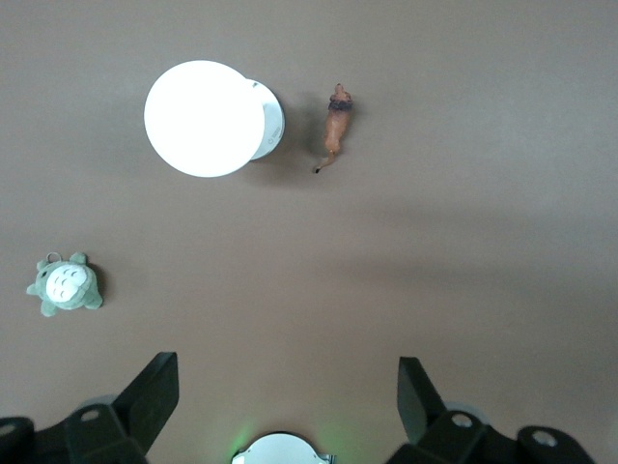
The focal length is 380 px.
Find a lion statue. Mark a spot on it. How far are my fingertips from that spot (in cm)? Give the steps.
Where the fingertips would meet: at (288, 377), depth ≈ 16.4 cm
Lion statue: at (335, 129), depth ≈ 53.5 cm
Ahead = object depth - fingertip depth = 53.5 - 16.4 = 37.1 cm
Right of the fingertips ≈ 4.4 cm
Down from the fingertips ≈ -21.5 cm
Total distance = sqrt(ahead^2 + right^2 + down^2) = sqrt(37.1^2 + 4.4^2 + (-21.5)^2) = 43.1 cm
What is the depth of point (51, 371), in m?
0.687
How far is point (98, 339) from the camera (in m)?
0.672
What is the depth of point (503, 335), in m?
0.664
